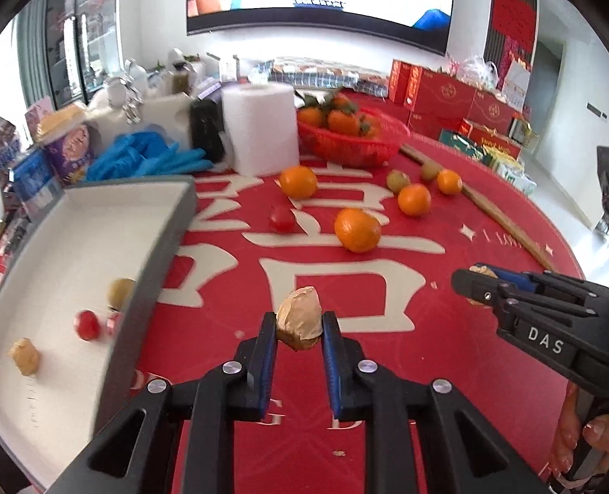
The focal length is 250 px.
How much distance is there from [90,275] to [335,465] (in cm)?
24.1

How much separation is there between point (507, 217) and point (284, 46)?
5.940ft

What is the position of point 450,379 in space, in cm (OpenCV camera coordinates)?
(10.2, 9.0, 13.2)

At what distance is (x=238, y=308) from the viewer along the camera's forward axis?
163mm

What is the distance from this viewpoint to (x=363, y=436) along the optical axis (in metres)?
0.11

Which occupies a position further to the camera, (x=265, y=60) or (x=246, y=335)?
(x=265, y=60)

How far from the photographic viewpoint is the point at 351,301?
173mm

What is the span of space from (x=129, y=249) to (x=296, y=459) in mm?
214

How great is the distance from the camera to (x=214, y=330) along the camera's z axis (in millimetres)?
150

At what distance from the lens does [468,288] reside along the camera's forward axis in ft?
0.46

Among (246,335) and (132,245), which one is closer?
(246,335)

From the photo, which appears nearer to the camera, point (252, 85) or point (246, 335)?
point (246, 335)

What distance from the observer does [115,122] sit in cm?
22.3

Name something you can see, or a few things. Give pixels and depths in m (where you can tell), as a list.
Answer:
- cherry tomato (86,324)
- grey tray (164,260): 0.168 m
- green fruit (121,292): 0.133 m

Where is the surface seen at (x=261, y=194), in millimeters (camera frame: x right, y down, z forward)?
(-44, -55, 253)

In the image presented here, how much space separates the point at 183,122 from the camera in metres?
0.25

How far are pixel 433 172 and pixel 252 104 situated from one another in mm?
237

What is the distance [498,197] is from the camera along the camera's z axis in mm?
314
